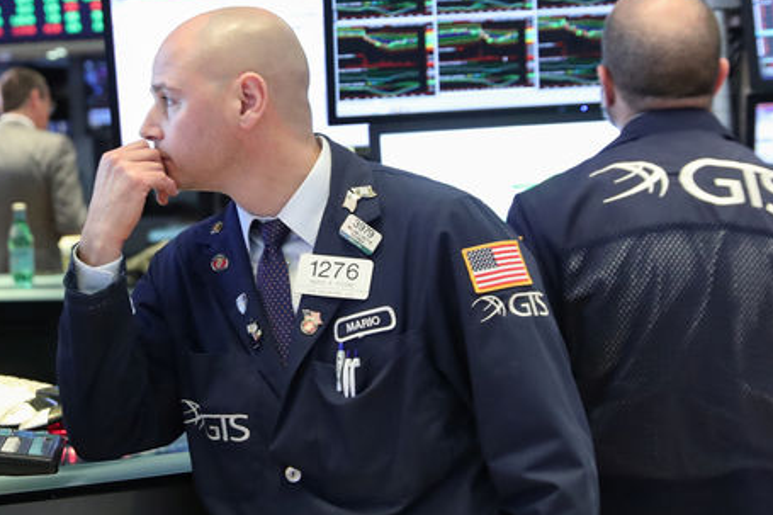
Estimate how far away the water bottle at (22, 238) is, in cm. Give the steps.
Edge pixels: (18, 202), (23, 286)
True span ≈ 30.8 cm
Span in the image = √((23 − 18)² + (286 − 202)²) = 84 px
Focal length ≈ 1340 px
Distance = focal length × true span / span in the image = 1340 × 30.8 / 84 = 491.3 cm
